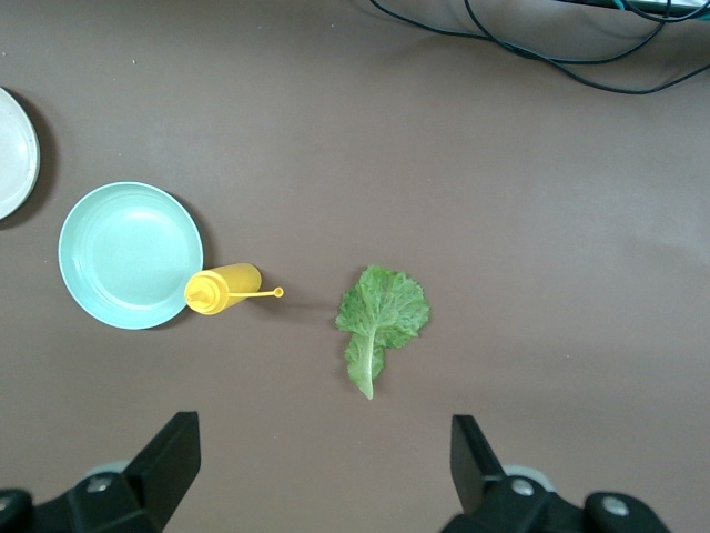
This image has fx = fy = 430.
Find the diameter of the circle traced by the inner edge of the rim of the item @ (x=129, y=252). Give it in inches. 7.1 in
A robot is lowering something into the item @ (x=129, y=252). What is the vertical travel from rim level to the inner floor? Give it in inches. 0.7 in
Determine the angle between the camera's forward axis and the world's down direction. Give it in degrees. 5 deg
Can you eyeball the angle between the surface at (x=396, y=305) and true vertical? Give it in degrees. 78 deg
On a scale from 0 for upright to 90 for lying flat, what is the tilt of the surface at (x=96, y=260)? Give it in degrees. 84 deg
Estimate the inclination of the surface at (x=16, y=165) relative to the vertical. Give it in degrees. 87 deg
